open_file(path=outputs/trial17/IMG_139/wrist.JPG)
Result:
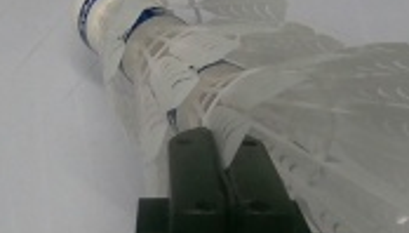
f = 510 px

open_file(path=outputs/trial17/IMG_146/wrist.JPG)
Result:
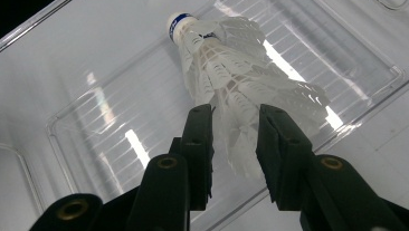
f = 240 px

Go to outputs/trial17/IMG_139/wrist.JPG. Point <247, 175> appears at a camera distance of 9.1 cm.
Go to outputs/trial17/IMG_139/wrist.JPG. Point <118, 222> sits 16.3 cm from the camera.
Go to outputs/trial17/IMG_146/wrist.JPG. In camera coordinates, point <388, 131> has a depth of 15.7 cm.
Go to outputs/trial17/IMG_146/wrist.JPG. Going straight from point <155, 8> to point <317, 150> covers 19.2 cm.
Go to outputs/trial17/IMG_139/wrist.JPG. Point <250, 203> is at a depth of 8.1 cm.
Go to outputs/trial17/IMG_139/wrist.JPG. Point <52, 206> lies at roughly 17.1 cm from the camera.
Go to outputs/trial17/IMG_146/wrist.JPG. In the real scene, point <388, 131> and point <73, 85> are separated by 26.2 cm, point to point.
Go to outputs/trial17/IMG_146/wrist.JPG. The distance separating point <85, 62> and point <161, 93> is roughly 9.0 cm.
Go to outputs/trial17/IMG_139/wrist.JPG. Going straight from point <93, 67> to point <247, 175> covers 12.4 cm.
